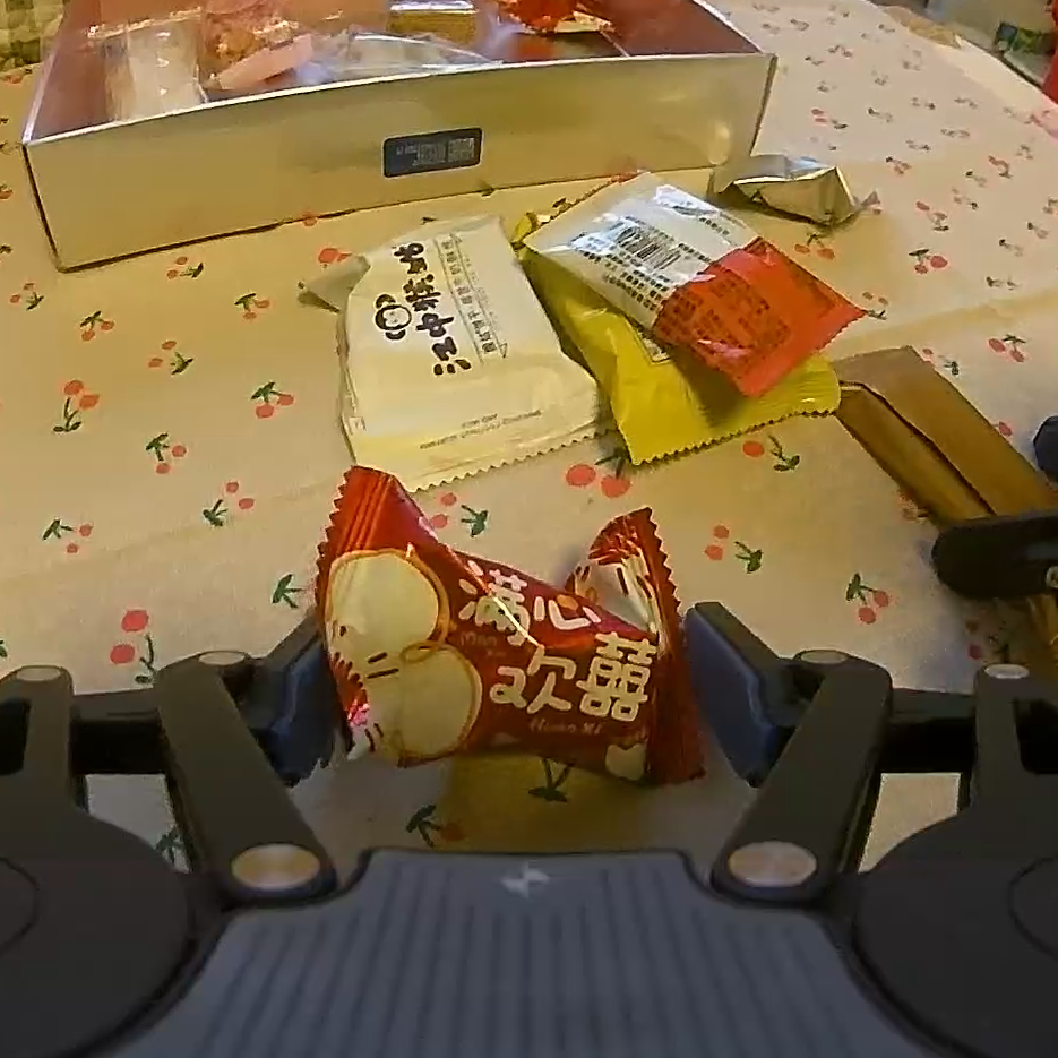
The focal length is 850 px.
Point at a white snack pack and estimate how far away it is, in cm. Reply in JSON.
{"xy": [456, 353], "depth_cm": 18.0}
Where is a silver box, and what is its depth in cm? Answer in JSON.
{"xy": [405, 155], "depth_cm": 22.5}
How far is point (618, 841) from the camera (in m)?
0.123
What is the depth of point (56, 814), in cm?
6.1
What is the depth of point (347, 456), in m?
0.175
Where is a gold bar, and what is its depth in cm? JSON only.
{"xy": [943, 444], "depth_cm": 17.3}
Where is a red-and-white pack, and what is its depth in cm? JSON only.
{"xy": [699, 280], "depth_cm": 17.1}
